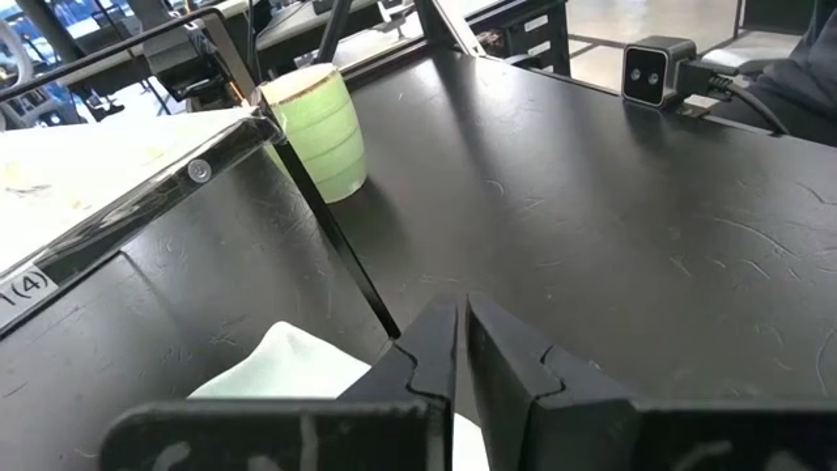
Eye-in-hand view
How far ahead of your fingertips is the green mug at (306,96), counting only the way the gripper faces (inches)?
10.0
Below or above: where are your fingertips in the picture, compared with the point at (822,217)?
below
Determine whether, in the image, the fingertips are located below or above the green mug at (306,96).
below
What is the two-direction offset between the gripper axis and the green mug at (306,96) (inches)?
left: 4.0, then up: 1.9
